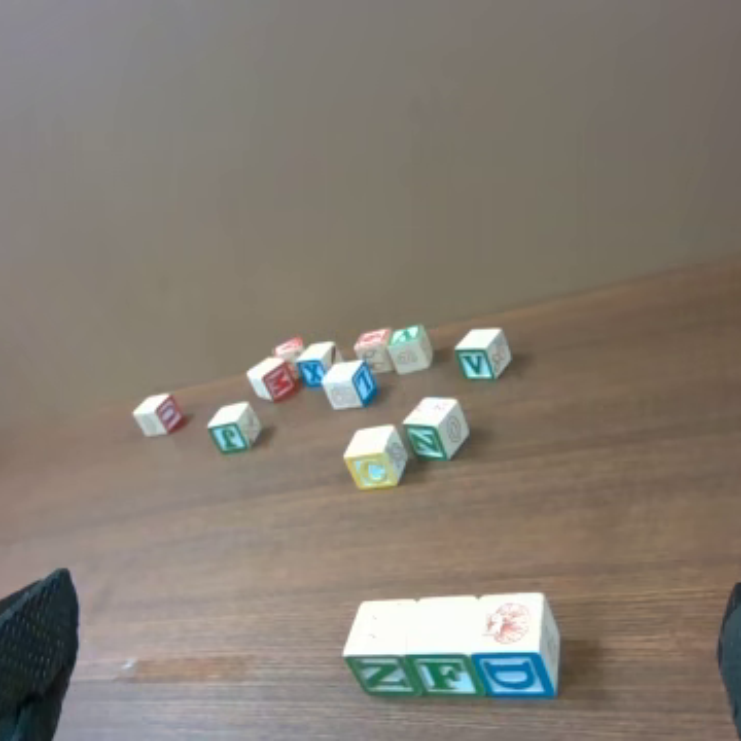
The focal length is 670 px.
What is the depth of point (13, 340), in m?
0.797
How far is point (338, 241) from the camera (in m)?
0.640
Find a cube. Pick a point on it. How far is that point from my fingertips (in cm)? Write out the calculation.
Where the fingertips would meet: at (397, 614), depth ≈ 9.5 cm
Cube: at (435, 425), depth ≈ 44.1 cm
Ahead = object depth - fingertip depth = 44.1 - 9.5 = 34.6 cm
Right of the fingertips ≈ 2.4 cm
Down from the fingertips ≈ 0.2 cm
Total distance = sqrt(ahead^2 + right^2 + down^2) = sqrt(34.6^2 + 2.4^2 + 0.2^2) = 34.7 cm
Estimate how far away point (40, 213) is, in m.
0.697
